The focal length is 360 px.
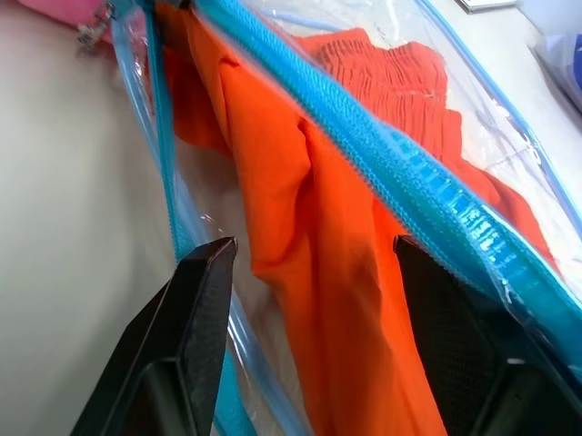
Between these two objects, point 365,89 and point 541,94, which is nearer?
point 365,89

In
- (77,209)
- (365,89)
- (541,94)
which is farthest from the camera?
(541,94)

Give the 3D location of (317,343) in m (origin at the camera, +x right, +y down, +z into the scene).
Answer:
(0.009, 0.036, 0.102)

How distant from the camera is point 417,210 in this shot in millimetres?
71

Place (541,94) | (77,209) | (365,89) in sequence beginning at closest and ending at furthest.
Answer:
1. (77,209)
2. (365,89)
3. (541,94)

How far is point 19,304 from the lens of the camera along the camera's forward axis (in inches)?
4.04

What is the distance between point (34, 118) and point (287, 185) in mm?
100

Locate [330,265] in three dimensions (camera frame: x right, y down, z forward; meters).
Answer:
(0.013, 0.014, 0.104)

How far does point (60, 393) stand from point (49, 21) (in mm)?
150

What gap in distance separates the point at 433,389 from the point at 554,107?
452 millimetres

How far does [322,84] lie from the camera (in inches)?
3.00

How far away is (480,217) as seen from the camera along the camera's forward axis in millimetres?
70

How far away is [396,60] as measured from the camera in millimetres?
208

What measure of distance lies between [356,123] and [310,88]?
0.012m

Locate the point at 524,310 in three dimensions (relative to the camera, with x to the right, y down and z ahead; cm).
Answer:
(4.4, 1.7, 6.5)

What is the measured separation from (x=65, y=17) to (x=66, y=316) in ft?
0.384

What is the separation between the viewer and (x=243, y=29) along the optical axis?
0.081 meters

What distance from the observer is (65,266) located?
0.113 meters

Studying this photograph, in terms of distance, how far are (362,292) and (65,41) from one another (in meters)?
0.159

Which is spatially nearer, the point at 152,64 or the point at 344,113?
the point at 344,113

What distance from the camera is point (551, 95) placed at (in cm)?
42.0

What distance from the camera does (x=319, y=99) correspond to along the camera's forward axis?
7.5 centimetres
